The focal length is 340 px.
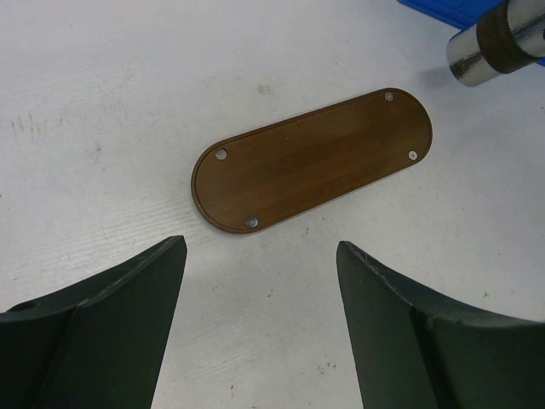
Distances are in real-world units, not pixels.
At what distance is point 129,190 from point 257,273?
0.159m

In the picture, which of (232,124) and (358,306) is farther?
(232,124)

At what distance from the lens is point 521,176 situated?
19.05 inches

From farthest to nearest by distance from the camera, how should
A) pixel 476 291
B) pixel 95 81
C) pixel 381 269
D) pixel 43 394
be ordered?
pixel 476 291
pixel 95 81
pixel 381 269
pixel 43 394

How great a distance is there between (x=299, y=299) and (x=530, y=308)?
0.336 metres

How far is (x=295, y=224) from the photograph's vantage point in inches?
15.01

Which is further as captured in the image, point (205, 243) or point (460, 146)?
point (460, 146)

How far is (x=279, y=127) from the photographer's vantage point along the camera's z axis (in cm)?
36.4

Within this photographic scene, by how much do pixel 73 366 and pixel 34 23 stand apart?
15.83 inches

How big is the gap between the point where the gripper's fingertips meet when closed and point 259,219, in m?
0.194

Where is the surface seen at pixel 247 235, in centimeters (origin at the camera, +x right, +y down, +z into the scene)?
(-2.5, 3.0, 36.4)

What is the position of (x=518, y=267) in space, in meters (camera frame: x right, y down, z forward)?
(0.342, 0.082, 0.457)

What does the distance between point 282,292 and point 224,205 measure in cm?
11.5

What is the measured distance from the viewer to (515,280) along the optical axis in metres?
0.453

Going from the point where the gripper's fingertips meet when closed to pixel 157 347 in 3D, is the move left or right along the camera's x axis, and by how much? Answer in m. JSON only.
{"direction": "left", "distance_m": 0.035}

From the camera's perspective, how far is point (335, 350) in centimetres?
37.2

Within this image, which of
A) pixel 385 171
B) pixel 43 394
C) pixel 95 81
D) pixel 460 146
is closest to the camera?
pixel 43 394

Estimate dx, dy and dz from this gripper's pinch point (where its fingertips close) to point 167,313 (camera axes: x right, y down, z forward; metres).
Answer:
(-0.035, 0.023, -0.020)

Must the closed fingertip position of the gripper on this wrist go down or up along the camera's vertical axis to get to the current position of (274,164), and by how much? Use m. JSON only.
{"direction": "up", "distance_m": 0.064}

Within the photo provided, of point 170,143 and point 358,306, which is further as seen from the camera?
point 170,143

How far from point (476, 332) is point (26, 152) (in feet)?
1.267

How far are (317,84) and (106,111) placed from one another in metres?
0.244

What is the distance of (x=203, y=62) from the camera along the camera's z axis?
38.1 centimetres

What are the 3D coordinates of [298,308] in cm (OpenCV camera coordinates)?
(3.0, 11.0, 36.7)

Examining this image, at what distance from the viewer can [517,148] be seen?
490 millimetres

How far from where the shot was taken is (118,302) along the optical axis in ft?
0.290

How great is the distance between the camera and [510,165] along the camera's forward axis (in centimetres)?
48.1
